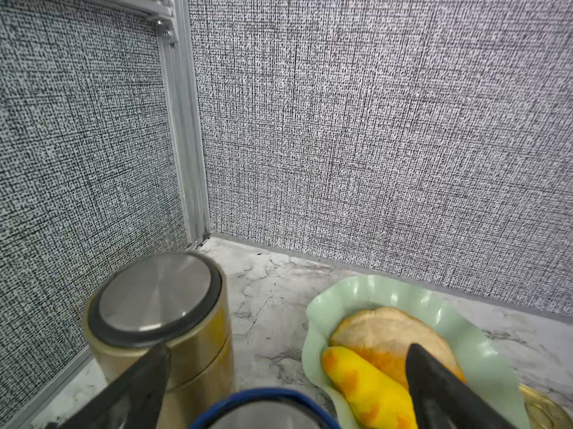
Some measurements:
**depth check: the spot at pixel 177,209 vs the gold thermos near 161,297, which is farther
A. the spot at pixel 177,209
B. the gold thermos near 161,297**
A.

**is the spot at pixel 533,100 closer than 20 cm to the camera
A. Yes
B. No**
B.

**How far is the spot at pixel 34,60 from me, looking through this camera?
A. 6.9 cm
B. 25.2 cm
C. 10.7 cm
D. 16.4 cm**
B.

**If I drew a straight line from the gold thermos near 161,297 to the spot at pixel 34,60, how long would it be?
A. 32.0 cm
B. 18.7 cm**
A.

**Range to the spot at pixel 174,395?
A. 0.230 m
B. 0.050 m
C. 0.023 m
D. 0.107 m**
D.

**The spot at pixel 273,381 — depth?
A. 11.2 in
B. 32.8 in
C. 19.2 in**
A.

